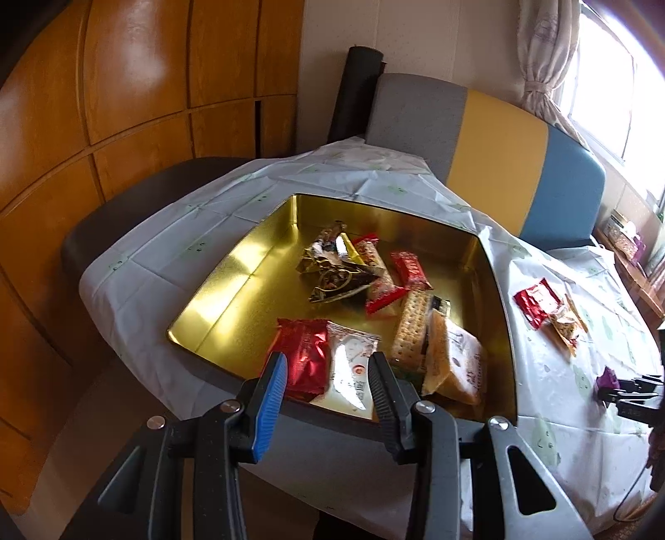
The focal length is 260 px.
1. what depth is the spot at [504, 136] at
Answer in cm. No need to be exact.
67
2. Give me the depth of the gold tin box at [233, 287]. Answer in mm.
260
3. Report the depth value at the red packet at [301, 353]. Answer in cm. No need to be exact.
20
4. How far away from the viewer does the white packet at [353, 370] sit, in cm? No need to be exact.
19
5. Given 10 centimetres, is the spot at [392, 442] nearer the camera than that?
Yes.
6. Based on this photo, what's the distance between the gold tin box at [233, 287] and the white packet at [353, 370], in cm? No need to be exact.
15
